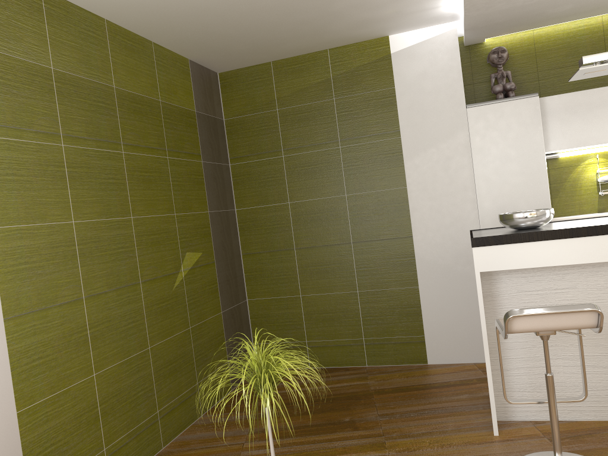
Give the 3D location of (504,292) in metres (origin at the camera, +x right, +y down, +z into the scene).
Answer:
(1.19, 0.38, 3.12)

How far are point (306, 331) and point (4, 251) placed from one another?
111 inches

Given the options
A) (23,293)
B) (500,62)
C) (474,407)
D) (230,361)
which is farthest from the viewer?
(500,62)

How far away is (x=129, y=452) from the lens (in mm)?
3068

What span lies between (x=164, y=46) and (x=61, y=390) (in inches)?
99.6

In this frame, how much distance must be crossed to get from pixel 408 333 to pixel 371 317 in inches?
13.3

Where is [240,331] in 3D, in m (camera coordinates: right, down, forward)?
(-0.56, 0.91, 4.65)

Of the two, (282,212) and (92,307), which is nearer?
(92,307)

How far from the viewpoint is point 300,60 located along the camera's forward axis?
15.0 ft

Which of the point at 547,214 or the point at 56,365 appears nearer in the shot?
the point at 56,365

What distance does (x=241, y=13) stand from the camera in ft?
11.4

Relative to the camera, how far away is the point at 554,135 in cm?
415

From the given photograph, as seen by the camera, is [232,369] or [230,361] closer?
[230,361]

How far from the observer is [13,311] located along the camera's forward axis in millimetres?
2410

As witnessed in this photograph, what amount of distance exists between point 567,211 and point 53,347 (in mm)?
4000

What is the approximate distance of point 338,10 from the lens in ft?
12.0

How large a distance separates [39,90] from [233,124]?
2.21 metres

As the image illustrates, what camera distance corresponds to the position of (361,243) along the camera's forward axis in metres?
4.51

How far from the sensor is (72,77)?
296 cm

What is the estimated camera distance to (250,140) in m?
4.75

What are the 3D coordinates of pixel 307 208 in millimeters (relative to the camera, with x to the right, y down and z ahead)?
(29, -170, 4638)

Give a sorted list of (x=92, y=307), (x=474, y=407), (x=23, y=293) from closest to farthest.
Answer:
1. (x=23, y=293)
2. (x=92, y=307)
3. (x=474, y=407)

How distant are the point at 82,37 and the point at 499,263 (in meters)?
2.72
